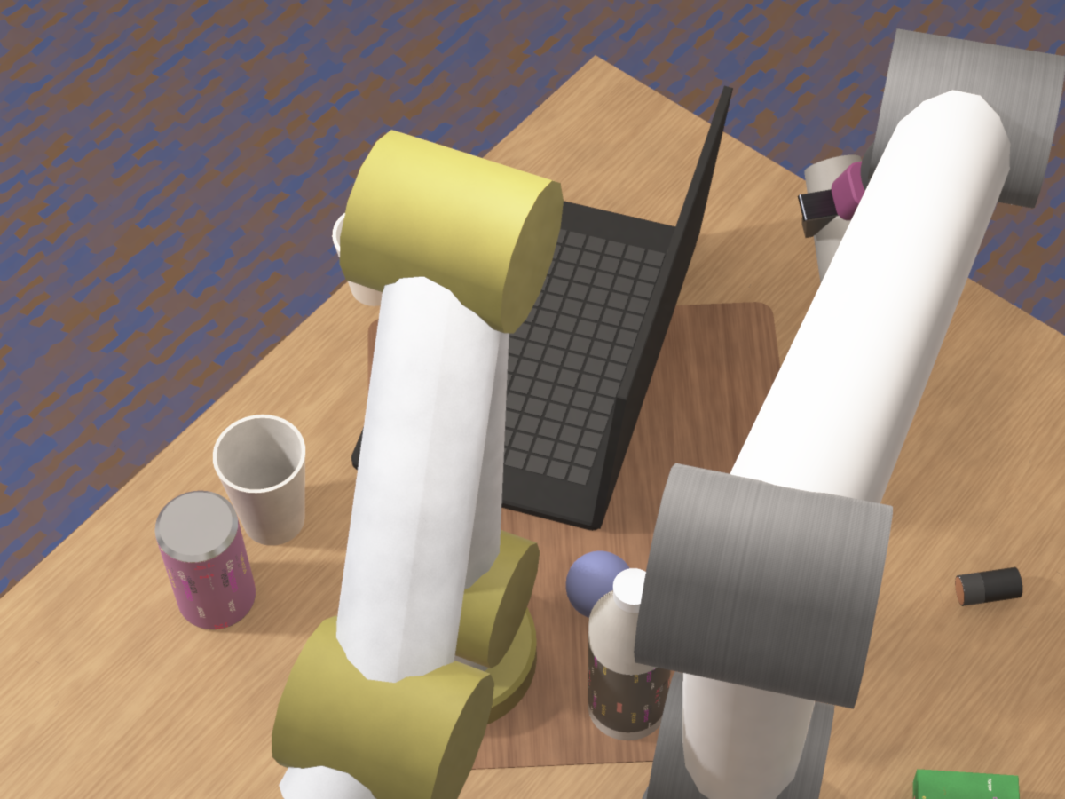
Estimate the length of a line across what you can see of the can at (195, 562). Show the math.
True size ≈ 6.5 cm
Opposite edges: (167, 572), (245, 547)
Size in the image = √((245 - 167)² + (572 - 547)²) = 82 px
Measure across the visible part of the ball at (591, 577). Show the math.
True size ≈ 5.2 cm
Opposite edges: (571, 602), (613, 553)
Size in the image = √((613 - 571)² + (602 - 553)²) = 65 px
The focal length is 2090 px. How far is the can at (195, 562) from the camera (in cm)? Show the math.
Distance from the camera = focal length · true size / size in the image = 2090 · 6.5 / 82 = 165.7 cm
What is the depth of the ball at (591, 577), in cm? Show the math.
Distance from the camera = focal length · true size / size in the image = 2090 · 5.2 / 65 = 167.2 cm
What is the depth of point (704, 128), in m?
2.04
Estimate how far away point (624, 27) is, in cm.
313.7
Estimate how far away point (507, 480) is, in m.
1.80
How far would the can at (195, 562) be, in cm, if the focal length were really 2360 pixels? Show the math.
Distance from the camera = focal length · true size / size in the image = 2360 · 6.5 / 82 = 187.1 cm
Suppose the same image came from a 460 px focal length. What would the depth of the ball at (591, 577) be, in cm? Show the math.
Distance from the camera = focal length · true size / size in the image = 460 · 5.2 / 65 = 36.8 cm
